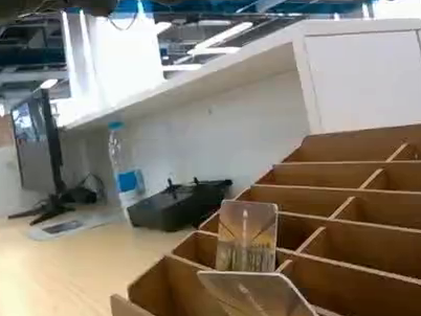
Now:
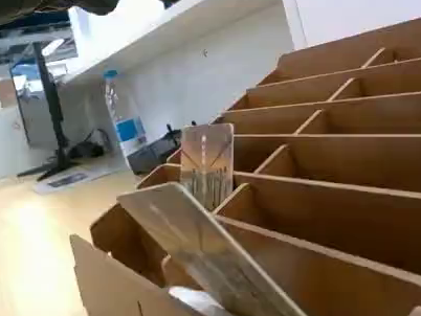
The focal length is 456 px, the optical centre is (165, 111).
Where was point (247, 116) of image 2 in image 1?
[279, 193]
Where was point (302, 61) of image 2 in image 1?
[326, 144]
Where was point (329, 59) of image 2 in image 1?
[353, 146]
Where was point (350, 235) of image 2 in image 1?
out of view
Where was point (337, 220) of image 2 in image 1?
[382, 304]
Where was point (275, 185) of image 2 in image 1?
[318, 265]
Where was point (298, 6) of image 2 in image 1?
[314, 85]
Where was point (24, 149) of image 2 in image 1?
[17, 190]
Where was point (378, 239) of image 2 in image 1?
out of view
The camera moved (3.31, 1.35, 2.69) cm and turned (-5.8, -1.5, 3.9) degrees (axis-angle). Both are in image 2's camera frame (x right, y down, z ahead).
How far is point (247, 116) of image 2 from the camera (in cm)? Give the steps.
Match in image 1: (279, 193)
Lens distortion: small
Without the rotation = (279, 193) rotated by (5.8, 1.5, -3.9) degrees = (294, 138)
Disparity in x = 294 - 247 = 47 px
Pixels from centre = 294 - 165 = 129 px
Depth = (focal length * move right - pixels from centre * move ahead) / disparity = (456 * 3.31 - 129 * 2.69) / 47 = (1509.36 - 347.01) / 47 = 1162.35 / 47 = 24.7 cm
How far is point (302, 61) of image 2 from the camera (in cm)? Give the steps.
Match in image 1: (326, 144)
Lens distortion: small
Without the rotation = (326, 144) rotated by (5.8, 1.5, -3.9) degrees = (340, 86)
Disparity in x = 340 - 302 = 38 px
Pixels from centre = 340 - 165 = 175 px
Depth = (focal length * move right - pixels from centre * move ahead) / disparity = (456 * 3.31 - 175 * 2.69) / 38 = (1509.36 - 470.75) / 38 = 1038.61 / 38 = 27.3 cm
